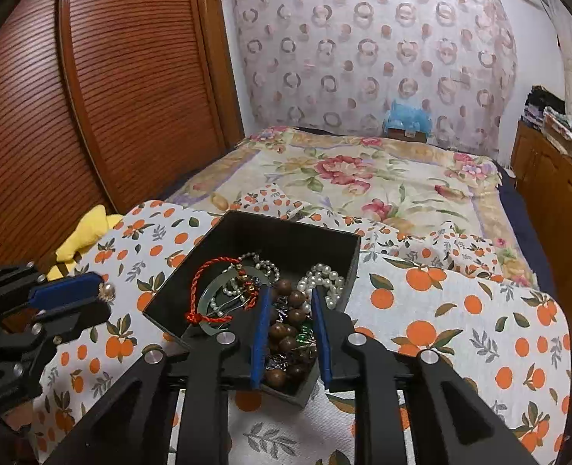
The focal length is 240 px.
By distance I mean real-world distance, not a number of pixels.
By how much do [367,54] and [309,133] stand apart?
0.919 m

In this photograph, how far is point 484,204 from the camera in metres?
0.686

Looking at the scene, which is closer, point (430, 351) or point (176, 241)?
point (430, 351)

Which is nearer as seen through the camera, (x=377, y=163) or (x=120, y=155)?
(x=120, y=155)

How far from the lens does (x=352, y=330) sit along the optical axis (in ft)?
0.290

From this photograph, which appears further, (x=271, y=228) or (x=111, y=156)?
(x=111, y=156)

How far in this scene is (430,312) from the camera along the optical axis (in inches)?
6.80

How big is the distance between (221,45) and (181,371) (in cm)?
221.7

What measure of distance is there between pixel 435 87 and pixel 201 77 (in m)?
1.618

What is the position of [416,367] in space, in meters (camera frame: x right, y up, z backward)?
(0.044, -0.046, -0.062)

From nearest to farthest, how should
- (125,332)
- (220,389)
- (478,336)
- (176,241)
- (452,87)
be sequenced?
(220,389) < (478,336) < (125,332) < (176,241) < (452,87)

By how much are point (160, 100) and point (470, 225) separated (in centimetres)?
129.5

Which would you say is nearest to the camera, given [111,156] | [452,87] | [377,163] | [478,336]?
[478,336]

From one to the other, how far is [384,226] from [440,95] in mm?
1503

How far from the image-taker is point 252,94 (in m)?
1.942

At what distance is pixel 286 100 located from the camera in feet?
6.150

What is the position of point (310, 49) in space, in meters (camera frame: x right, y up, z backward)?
(0.185, 1.465, -1.486)

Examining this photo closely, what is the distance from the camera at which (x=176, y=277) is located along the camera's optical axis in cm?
17.9

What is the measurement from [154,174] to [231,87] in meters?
1.369

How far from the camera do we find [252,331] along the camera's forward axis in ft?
0.282

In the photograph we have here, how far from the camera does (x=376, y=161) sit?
1007mm

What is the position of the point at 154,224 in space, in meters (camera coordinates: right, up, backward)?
(-0.207, 0.012, -0.333)

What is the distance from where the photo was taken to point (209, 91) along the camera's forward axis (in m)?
1.050
